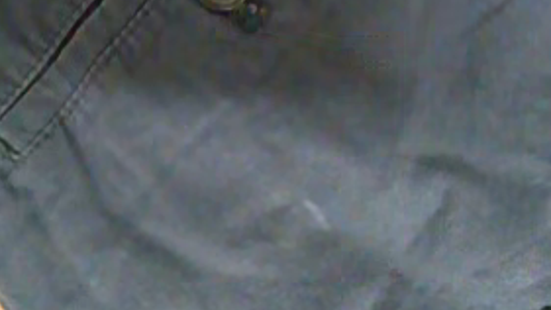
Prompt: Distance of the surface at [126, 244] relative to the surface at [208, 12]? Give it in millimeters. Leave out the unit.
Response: 65

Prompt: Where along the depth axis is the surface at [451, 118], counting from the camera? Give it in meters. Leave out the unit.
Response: 0.165

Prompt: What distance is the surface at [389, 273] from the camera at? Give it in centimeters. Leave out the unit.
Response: 16.9

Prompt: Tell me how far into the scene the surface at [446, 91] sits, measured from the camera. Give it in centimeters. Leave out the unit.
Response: 16.5

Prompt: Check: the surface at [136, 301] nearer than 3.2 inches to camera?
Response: No.

